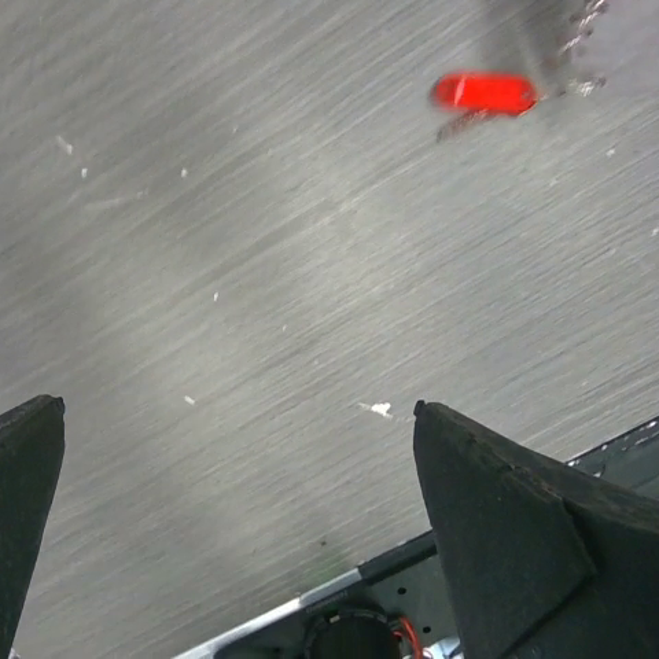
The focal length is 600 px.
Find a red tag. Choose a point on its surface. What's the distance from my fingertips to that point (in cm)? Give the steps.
Where the fingertips would meet: at (236, 404), depth ≈ 14.9 cm
Red tag: at (471, 92), depth ≈ 31.8 cm
Ahead = object depth − fingertip depth = 31.8 − 14.9 = 16.9 cm
Right of the fingertips ≈ 12.4 cm
Down from the fingertips ≈ -14.8 cm
Distance = √(ahead² + right² + down²) = √(16.9² + 12.4² + (-14.8)²) = 25.7 cm
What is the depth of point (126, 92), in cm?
31.9
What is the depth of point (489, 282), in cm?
35.3
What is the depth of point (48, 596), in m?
0.423
